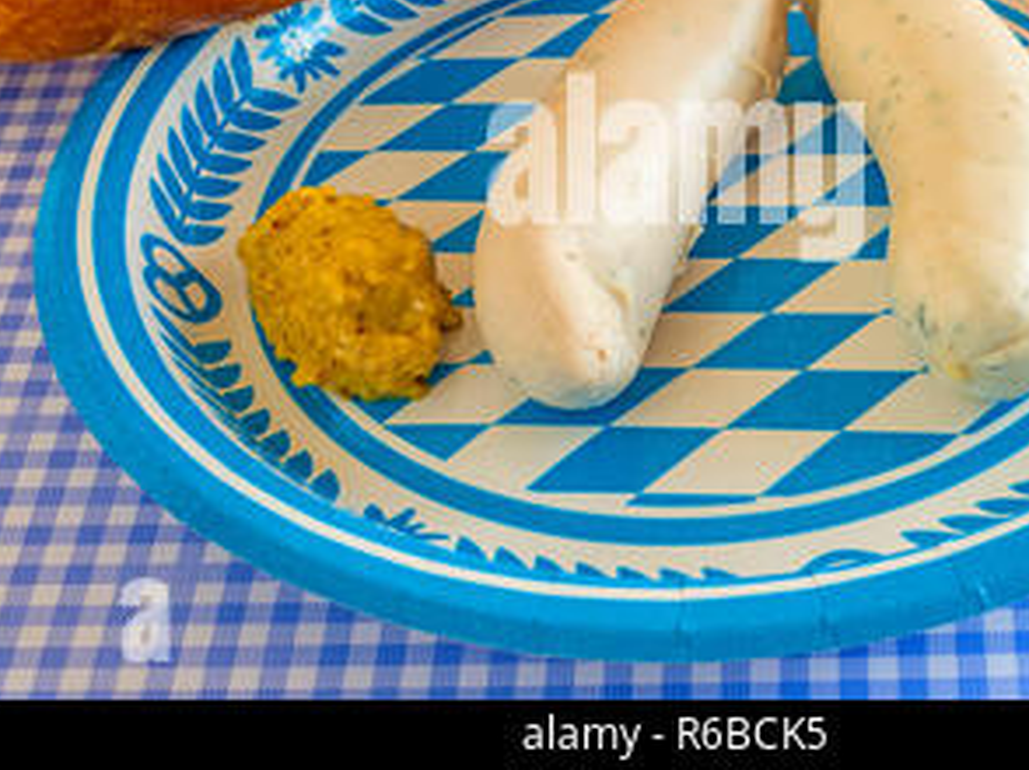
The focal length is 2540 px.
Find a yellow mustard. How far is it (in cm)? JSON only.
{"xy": [348, 292], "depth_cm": 42.1}
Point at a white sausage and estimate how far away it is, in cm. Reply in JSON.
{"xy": [628, 187], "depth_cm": 41.9}
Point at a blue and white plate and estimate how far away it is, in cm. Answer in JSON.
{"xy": [750, 327], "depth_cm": 43.3}
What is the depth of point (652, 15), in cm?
44.4
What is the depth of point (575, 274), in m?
0.409
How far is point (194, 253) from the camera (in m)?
0.455
